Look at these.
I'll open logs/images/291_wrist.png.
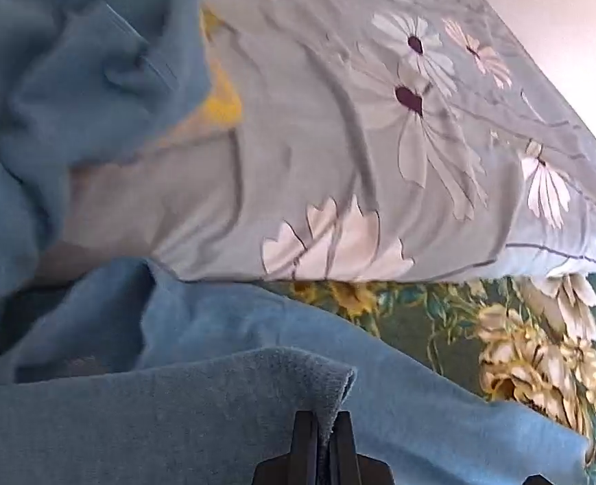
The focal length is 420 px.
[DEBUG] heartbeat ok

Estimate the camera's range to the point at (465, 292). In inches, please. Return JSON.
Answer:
{"estimate_in": 15.0}
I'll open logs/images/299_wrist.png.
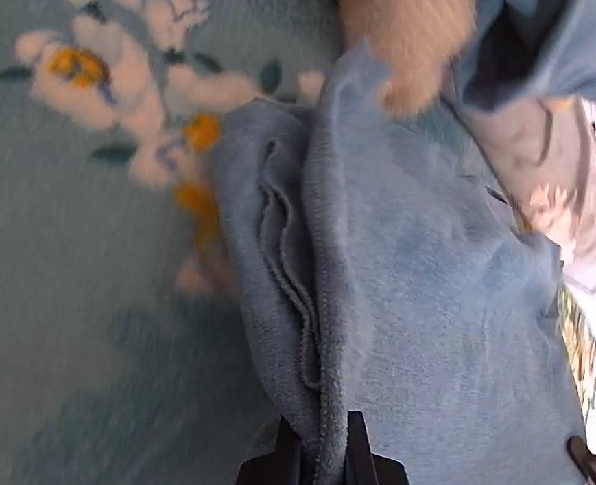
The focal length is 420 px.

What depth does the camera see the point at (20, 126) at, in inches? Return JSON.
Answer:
{"estimate_in": 5.0}
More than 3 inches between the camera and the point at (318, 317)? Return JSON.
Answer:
{"estimate": true}
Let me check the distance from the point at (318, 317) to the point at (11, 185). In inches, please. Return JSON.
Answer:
{"estimate_in": 4.6}
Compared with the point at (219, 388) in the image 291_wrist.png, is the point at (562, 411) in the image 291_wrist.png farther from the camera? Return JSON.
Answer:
{"estimate": true}
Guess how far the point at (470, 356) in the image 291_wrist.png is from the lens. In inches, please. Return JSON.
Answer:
{"estimate_in": 13.6}
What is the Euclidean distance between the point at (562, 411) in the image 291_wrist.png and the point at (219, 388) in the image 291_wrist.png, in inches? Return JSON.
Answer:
{"estimate_in": 16.2}
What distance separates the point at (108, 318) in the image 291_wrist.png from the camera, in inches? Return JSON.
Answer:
{"estimate_in": 7.9}
